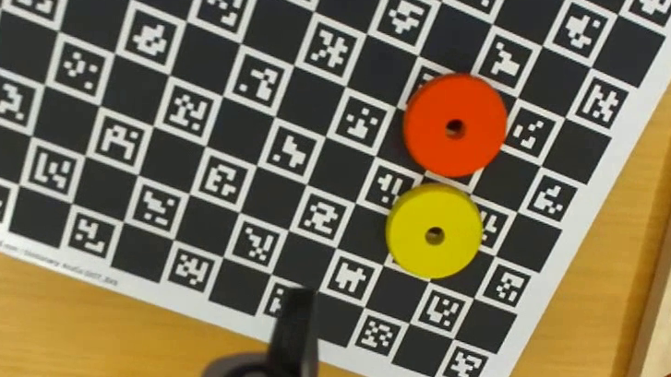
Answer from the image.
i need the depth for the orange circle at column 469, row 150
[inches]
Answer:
9.6 inches or so.
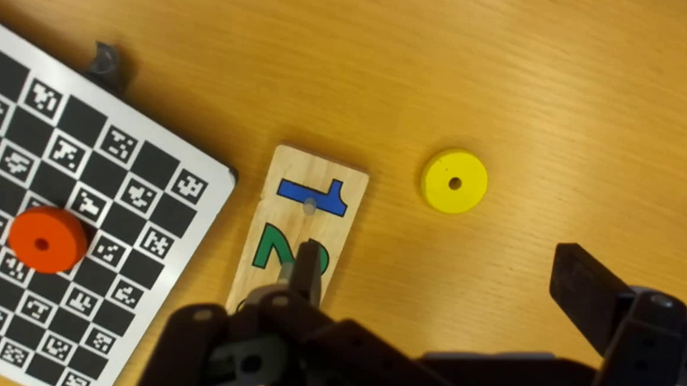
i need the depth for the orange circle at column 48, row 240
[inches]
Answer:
9.2 inches or so.
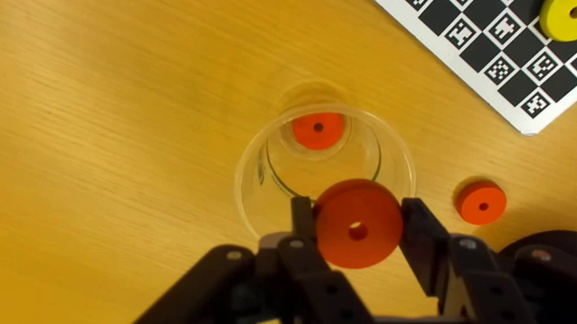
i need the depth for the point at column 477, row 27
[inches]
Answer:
11.1 inches or so.
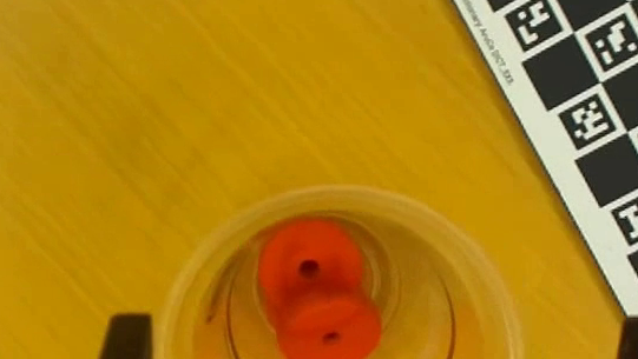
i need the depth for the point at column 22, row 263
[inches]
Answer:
13.0 inches or so.
